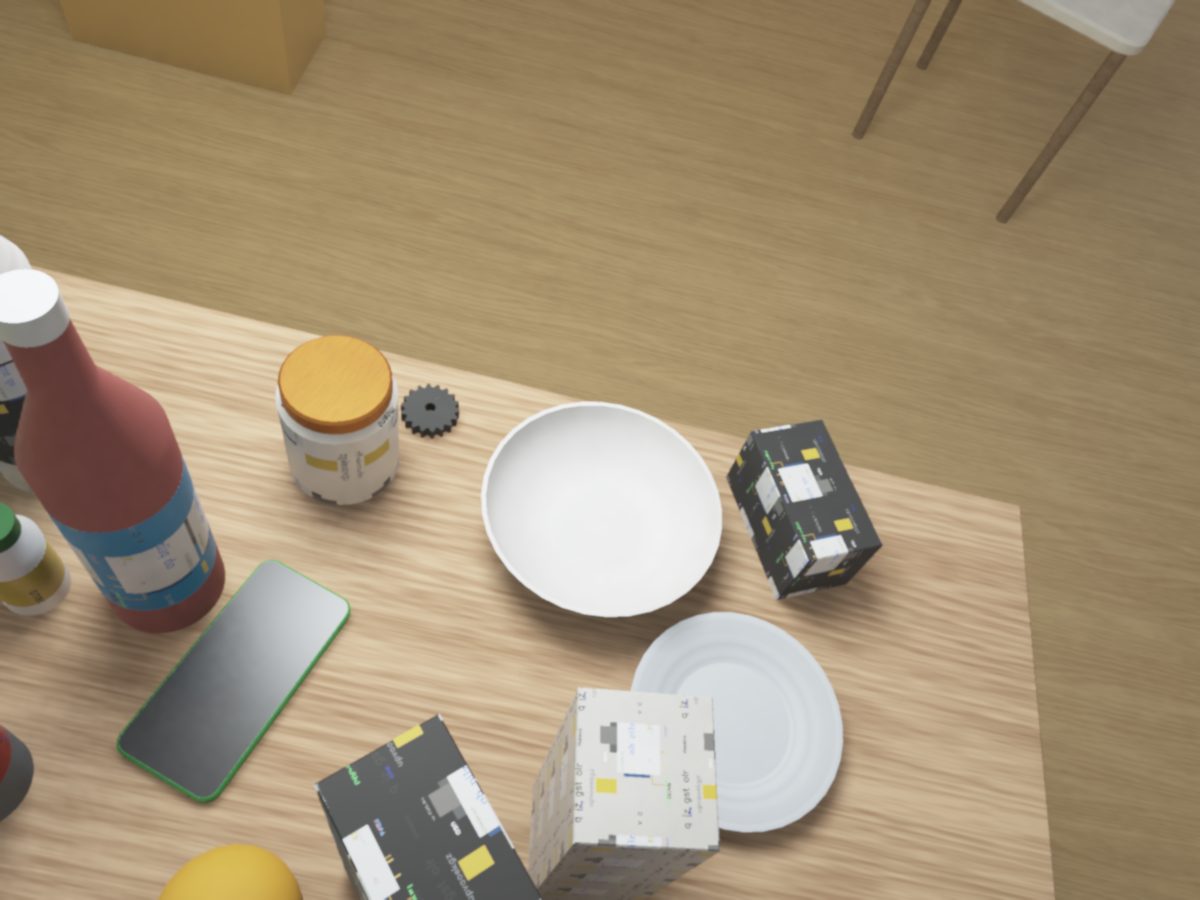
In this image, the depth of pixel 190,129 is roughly 185.2 cm.
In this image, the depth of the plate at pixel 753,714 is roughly 67.5 cm.
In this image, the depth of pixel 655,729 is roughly 45.3 cm.
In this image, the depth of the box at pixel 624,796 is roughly 43.4 cm.
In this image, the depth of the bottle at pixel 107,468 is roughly 48.0 cm.
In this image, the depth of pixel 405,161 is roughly 190.6 cm.
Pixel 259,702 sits 61.8 cm from the camera.
